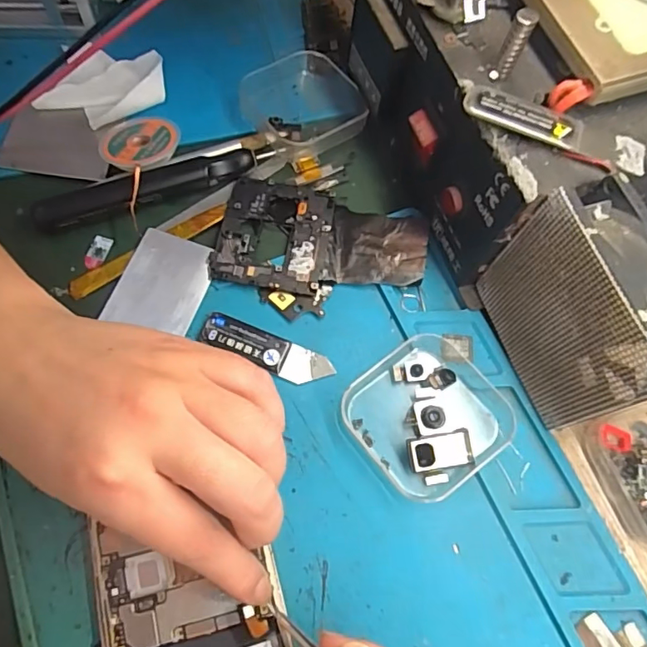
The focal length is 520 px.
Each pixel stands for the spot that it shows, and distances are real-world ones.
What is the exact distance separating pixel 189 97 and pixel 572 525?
1.010ft

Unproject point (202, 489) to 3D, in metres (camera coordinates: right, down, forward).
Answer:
(-0.042, 0.057, 0.172)

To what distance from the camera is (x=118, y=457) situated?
0.163 m

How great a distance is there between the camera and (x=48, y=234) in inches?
10.89

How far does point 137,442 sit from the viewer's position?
6.58 inches

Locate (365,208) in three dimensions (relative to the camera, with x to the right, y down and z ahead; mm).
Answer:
(22, -64, 293)

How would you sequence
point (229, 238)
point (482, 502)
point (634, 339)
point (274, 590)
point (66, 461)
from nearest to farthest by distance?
point (66, 461)
point (634, 339)
point (274, 590)
point (482, 502)
point (229, 238)

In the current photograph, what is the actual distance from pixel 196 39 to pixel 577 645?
1.260 ft

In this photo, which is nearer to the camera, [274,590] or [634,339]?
[634,339]

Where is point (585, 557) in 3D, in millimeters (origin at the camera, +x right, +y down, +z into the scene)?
(112, 101, 231)

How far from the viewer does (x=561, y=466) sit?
0.805 feet

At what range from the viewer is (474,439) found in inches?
9.63

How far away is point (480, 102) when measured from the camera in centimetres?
20.9

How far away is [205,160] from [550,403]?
21.6 centimetres

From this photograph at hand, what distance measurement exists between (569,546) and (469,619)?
0.178 ft

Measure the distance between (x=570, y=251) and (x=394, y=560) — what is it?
0.478 ft

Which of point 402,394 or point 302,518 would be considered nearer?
point 302,518

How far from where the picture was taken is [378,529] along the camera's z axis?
23.2 centimetres

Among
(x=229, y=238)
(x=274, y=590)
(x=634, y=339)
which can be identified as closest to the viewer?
(x=634, y=339)

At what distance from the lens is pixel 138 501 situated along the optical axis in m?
0.167

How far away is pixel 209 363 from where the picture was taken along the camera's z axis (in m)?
0.200

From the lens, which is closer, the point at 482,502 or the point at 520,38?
the point at 520,38

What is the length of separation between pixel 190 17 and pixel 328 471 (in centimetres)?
30.4
